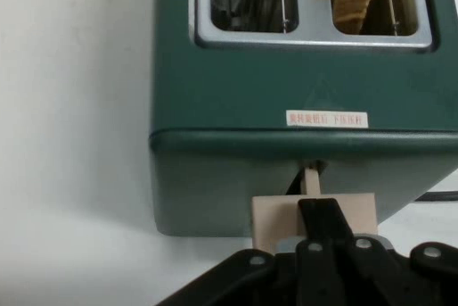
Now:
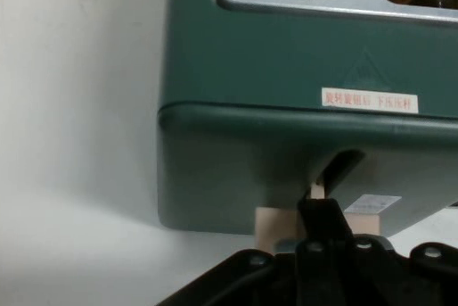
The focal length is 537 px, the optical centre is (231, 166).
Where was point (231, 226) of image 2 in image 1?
[222, 230]
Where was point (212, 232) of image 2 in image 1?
[206, 236]
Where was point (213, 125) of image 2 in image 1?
[196, 147]
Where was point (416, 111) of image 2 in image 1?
[366, 125]
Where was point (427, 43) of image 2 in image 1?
[375, 67]
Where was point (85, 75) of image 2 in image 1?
[82, 98]
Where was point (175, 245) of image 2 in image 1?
[173, 250]
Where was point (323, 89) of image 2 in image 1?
[288, 111]
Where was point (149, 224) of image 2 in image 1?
[147, 231]
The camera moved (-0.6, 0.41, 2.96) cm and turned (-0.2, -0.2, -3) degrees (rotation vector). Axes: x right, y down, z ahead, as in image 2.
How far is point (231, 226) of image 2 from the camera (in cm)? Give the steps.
Match in image 1: (222, 230)
Lens distortion: small
With the camera's turn undone = (222, 230) rotated by (0.2, 0.2, 3) degrees = (221, 228)
Parallax in x = 221 - 231 = -10 px
Pixels from centre = 221 - 231 = -10 px
Depth = (focal length · move right - pixels from centre · move ahead) / parallax = (537 · (-0.6) - (-10) · 2.96) / (-10) = (-322.2 - (-29.6)) / (-10) = -292.6 / (-10) = 29.3 cm
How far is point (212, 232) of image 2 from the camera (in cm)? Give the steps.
Match in image 1: (206, 236)
Lens distortion: small
With the camera's turn undone = (206, 236) rotated by (0.2, 0.2, 3) degrees = (204, 233)
Parallax in x = 204 - 212 = -8 px, too small to triangulate
Depth by eye ≈ 30.1 cm
